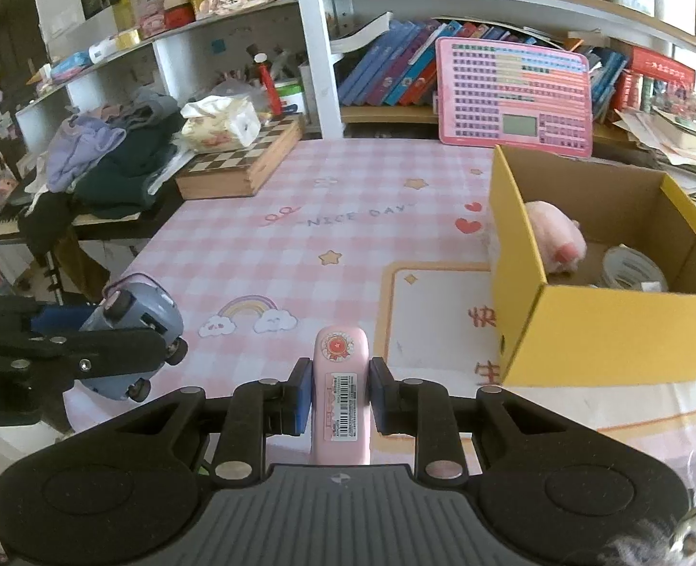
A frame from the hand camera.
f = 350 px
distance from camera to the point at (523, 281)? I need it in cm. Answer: 24.0cm from the camera.
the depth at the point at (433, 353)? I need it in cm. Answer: It's roughly 31.3cm from the lens.
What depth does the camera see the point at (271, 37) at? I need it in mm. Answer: About 813mm from the camera.
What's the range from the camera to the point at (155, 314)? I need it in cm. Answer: Maybe 14.1cm.
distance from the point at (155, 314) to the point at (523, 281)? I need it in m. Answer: Somewhere around 0.234m.
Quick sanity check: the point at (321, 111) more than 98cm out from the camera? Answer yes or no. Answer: no
